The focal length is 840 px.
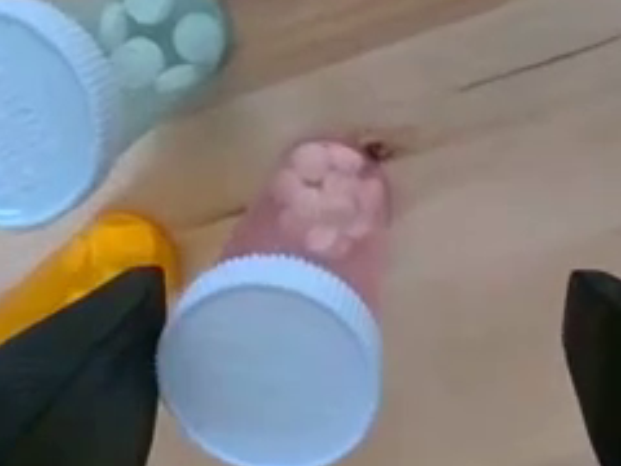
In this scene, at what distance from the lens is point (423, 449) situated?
0.168 m

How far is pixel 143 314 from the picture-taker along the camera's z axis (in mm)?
94

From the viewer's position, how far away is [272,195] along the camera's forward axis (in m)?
0.148

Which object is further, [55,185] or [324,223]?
[324,223]

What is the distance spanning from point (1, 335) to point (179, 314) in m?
0.043

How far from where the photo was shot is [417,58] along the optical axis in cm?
13.8

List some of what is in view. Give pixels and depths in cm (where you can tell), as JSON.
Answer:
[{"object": "pink bottle", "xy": [280, 314], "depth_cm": 9.2}, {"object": "orange bottle", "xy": [32, 314]}, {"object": "pale blue-green bottle", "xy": [55, 94], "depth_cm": 8.6}]

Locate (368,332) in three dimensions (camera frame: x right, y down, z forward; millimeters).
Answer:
(6, 11, 93)

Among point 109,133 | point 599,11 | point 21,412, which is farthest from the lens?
point 599,11

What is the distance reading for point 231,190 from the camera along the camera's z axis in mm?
154

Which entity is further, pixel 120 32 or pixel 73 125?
pixel 120 32

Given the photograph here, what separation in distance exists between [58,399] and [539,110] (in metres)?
0.095

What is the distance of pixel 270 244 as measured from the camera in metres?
0.134

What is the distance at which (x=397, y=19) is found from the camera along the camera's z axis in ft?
0.446

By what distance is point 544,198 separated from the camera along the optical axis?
14.4cm

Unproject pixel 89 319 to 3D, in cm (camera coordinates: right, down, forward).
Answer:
(-2.3, 0.9, 8.8)
